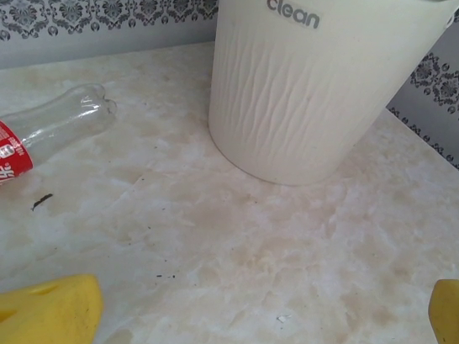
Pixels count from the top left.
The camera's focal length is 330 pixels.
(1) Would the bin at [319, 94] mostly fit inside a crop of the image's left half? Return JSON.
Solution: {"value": "no"}
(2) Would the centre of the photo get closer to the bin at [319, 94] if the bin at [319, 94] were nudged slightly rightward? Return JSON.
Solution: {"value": "no"}
